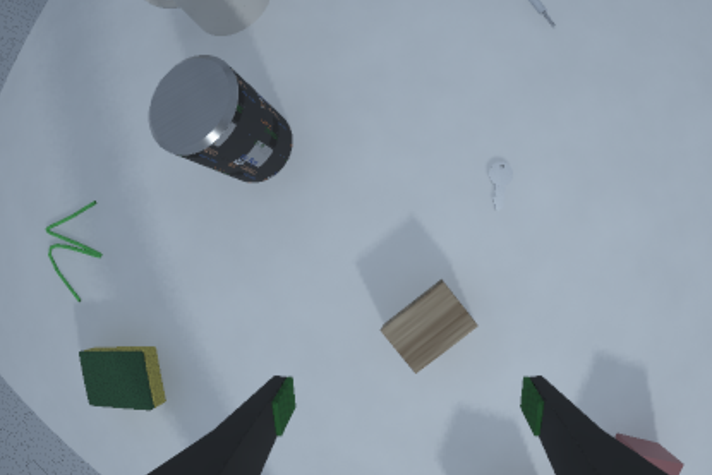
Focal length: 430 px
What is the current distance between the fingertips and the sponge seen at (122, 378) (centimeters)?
approximately 32.2cm
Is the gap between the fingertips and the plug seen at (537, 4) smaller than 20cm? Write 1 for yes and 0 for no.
0
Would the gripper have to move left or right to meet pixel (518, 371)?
right
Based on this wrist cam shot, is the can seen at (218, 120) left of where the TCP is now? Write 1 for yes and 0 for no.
1
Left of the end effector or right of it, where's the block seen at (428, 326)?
right
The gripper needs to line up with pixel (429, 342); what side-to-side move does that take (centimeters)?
1.6cm right
